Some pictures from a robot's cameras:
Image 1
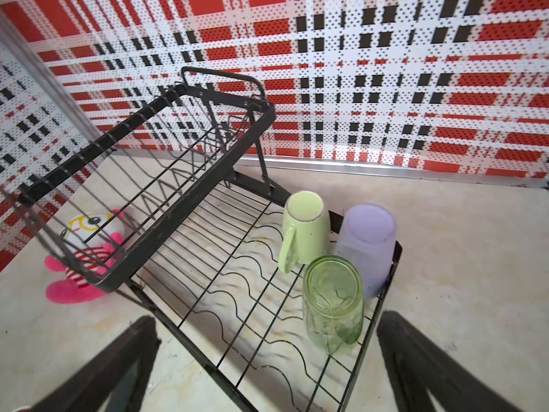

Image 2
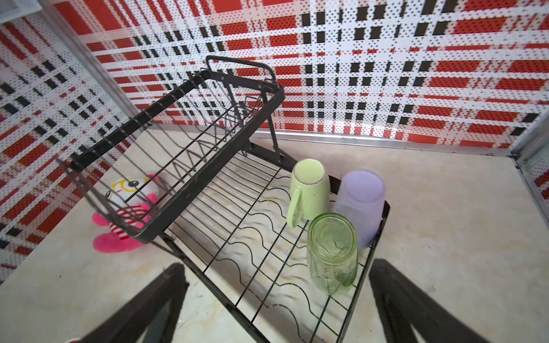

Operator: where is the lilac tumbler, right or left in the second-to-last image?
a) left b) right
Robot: b
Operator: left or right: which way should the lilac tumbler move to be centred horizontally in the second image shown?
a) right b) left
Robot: b
